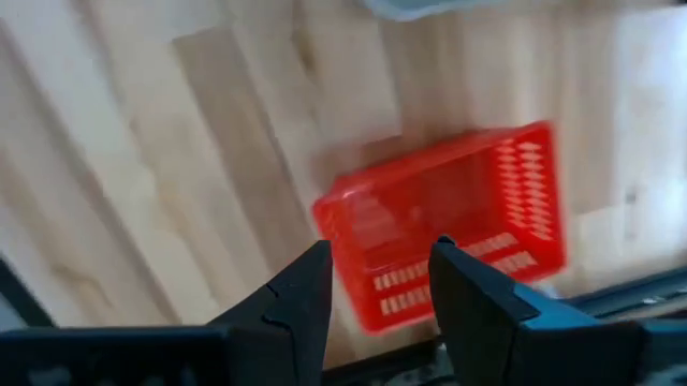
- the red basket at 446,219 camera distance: 283 millimetres
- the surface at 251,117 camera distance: 240 millimetres
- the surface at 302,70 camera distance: 232 millimetres
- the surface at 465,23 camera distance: 232 millimetres
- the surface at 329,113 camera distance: 244 millimetres
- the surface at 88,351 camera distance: 34 millimetres
